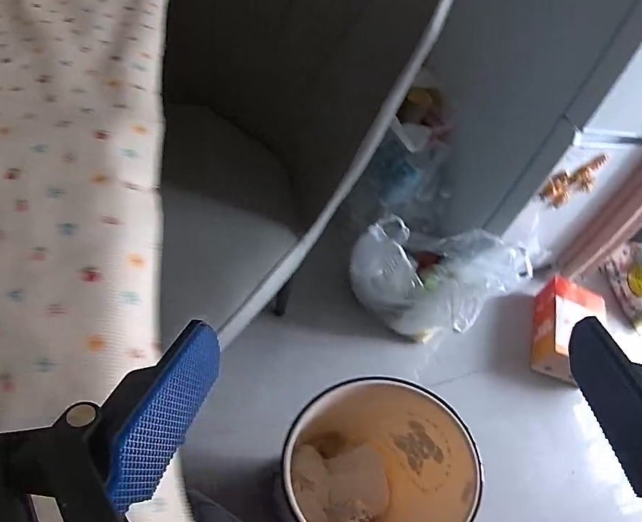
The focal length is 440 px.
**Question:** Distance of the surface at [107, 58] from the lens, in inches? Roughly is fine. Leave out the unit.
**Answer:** 10

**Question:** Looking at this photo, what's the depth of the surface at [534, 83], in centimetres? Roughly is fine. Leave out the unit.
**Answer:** 79

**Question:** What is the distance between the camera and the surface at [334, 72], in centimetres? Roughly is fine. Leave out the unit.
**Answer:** 54

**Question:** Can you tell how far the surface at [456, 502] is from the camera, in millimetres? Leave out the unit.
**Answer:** 491

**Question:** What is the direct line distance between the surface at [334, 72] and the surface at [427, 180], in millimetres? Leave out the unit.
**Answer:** 498

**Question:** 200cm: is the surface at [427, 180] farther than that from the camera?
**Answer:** No.

